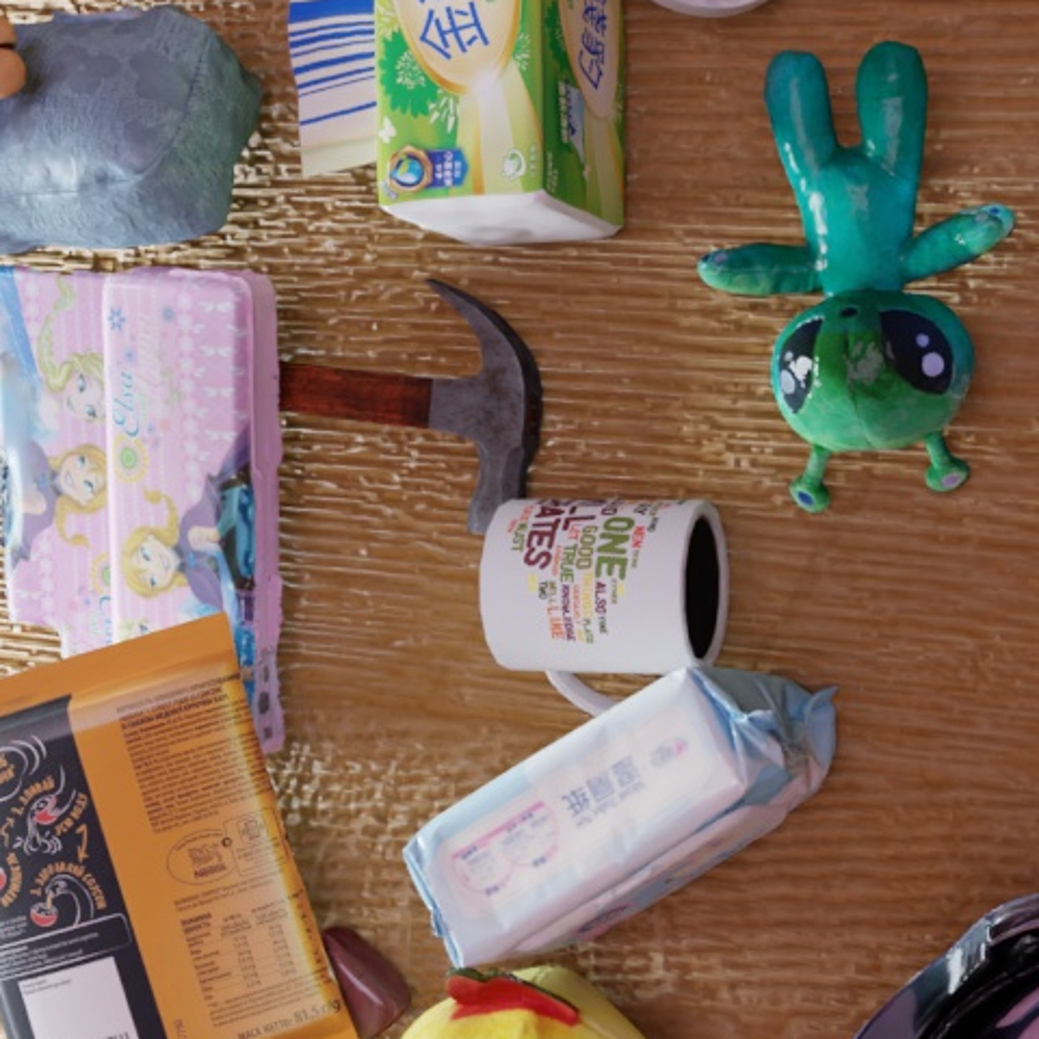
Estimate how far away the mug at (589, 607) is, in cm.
86.9
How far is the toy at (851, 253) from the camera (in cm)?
82.7
